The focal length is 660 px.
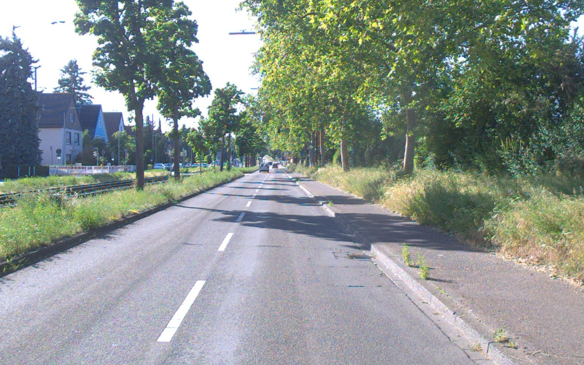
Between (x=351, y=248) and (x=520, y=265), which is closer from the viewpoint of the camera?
(x=520, y=265)

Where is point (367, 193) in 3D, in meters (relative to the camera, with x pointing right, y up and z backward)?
(2.90, -0.41, -25.24)

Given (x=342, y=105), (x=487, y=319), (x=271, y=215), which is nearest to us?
(x=487, y=319)

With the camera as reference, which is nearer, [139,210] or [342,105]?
[139,210]

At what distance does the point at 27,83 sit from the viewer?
68255 mm

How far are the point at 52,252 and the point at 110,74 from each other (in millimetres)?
12940

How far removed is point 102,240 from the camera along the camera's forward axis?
13.0 metres

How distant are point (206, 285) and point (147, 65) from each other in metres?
17.6

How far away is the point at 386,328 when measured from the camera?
6306mm

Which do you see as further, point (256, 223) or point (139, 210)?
point (139, 210)

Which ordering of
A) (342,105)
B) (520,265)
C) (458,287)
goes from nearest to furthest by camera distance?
(458,287)
(520,265)
(342,105)

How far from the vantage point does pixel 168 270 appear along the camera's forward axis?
9.42 meters

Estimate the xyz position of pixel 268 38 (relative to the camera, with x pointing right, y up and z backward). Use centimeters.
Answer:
(-82, 485, -2321)

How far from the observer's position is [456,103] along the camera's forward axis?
28155mm

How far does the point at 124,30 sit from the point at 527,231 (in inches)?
783

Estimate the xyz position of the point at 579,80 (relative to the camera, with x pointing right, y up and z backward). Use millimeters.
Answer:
(10193, 3444, -23255)

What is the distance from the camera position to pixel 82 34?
83.7 feet

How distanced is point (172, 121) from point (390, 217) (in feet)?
70.7

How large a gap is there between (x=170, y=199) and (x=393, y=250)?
572 inches

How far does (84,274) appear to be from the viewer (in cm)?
899

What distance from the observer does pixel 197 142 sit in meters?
45.5

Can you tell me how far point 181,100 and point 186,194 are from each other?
7.87 meters

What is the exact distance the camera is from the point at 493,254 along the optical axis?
10130mm
